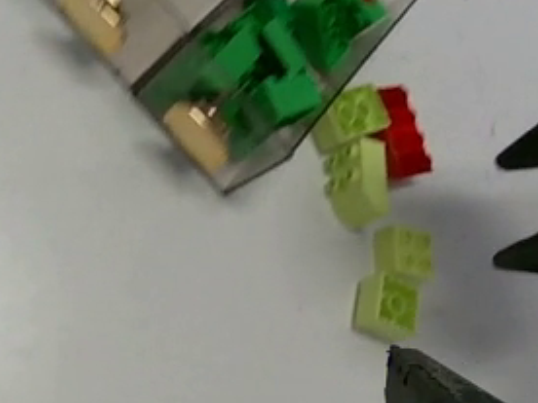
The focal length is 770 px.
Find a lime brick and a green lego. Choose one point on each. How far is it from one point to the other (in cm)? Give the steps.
Lime brick: at (400, 250), depth ≈ 48.0 cm
Green lego: at (388, 298), depth ≈ 46.0 cm
Difference in the image plane ≈ 3.2 cm
Depth difference = 48.0 − 46.0 = 2.0 cm
Distance = √(difference in the image plane² + depth difference²) = √(3.2² + 2.0²) = 3.8 cm
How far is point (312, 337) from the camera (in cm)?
45.1
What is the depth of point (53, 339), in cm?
37.1
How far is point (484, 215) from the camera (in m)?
0.560
